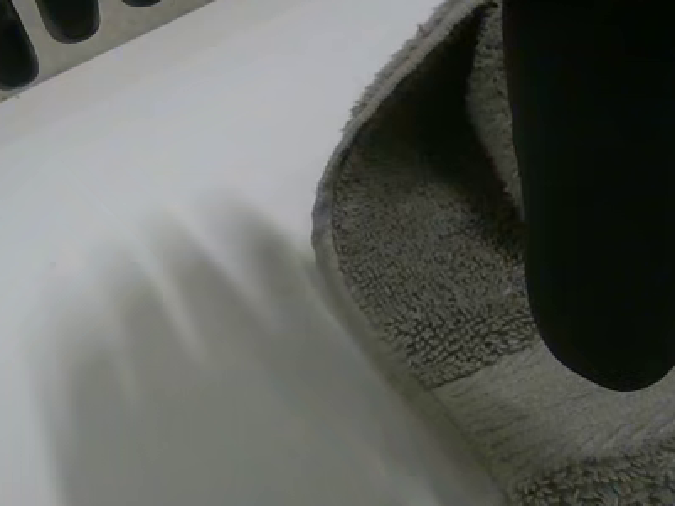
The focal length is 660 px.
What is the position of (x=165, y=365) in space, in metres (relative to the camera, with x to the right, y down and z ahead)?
(-0.075, 0.049, 0.285)

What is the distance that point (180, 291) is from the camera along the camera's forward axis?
1.035ft

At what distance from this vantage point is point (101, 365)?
0.293m

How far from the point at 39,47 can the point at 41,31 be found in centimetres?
1.6

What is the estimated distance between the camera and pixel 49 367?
298 millimetres

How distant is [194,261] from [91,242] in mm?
74

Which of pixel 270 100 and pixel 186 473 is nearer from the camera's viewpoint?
pixel 186 473

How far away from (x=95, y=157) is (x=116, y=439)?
23.7cm

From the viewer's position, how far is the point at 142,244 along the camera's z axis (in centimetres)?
35.0

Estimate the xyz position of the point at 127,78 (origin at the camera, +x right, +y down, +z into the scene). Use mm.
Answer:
(-175, -146, 533)

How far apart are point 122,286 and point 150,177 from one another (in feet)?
0.307

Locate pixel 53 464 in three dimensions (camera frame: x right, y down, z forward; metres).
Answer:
(-0.116, 0.087, 0.261)

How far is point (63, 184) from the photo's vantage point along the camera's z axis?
1.374ft

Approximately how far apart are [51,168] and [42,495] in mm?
259

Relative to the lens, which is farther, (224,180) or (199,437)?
(224,180)

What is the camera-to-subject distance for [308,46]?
47.2 cm

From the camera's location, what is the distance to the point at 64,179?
16.66 inches

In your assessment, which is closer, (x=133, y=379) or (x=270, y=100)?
(x=133, y=379)

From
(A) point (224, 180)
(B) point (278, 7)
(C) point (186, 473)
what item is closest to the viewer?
(C) point (186, 473)

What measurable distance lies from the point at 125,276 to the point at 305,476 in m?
0.152

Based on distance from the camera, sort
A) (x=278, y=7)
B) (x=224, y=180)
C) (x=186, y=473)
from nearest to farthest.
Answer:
(x=186, y=473) → (x=224, y=180) → (x=278, y=7)

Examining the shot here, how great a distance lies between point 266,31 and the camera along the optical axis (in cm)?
52.5

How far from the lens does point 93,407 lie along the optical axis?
0.277 metres
